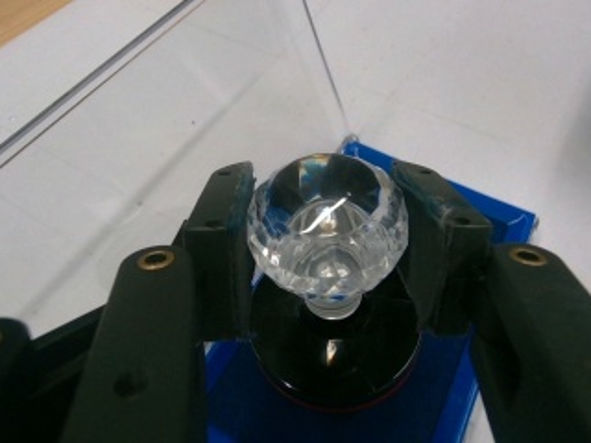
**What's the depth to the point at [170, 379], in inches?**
The depth is 2.0 in.

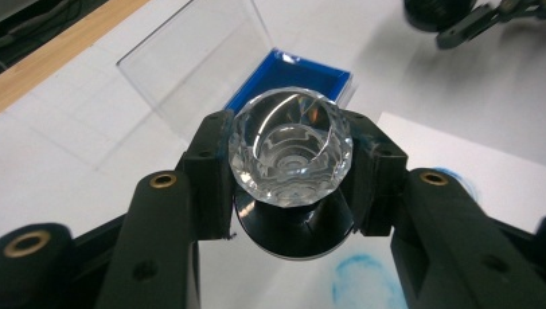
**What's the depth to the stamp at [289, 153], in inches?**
The depth is 4.1 in.

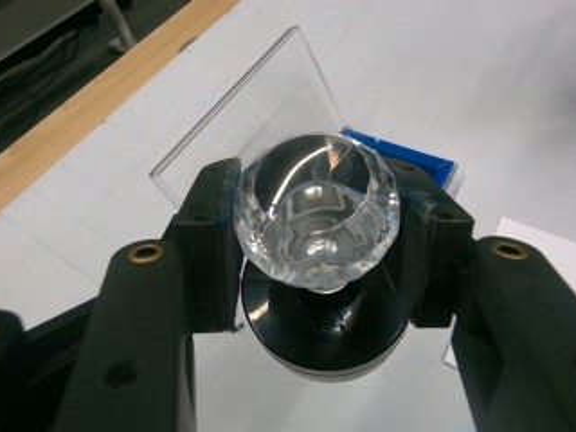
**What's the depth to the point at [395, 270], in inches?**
The depth is 4.1 in.

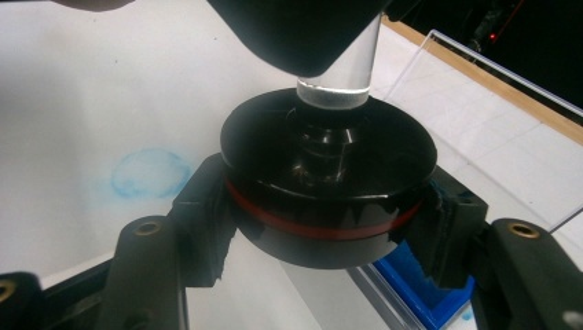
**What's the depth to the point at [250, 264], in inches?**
The depth is 6.5 in.

